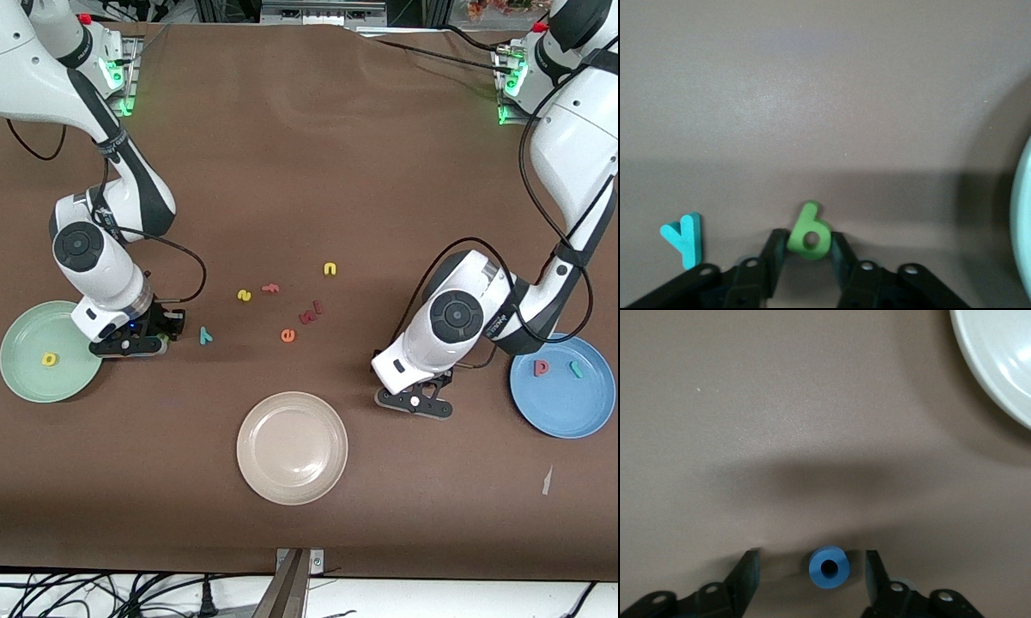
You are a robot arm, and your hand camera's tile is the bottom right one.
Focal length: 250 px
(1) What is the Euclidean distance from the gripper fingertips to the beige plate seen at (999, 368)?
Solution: 0.17 meters
